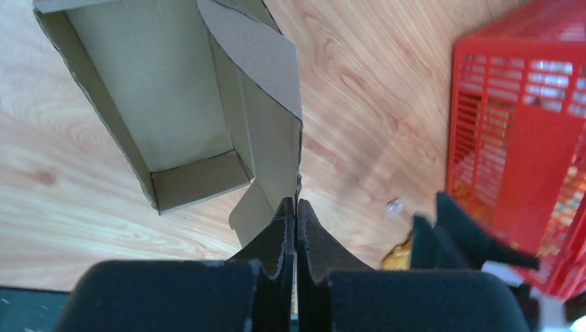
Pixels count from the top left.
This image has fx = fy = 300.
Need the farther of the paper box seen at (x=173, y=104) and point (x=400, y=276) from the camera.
The paper box seen at (x=173, y=104).
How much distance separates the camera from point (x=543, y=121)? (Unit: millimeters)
364 millimeters.
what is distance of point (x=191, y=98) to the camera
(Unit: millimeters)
259 millimeters.
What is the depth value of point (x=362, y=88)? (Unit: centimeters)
39.0 centimeters.
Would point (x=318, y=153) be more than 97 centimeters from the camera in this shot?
No.
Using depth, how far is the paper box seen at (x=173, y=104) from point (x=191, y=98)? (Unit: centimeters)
1.6 centimeters.
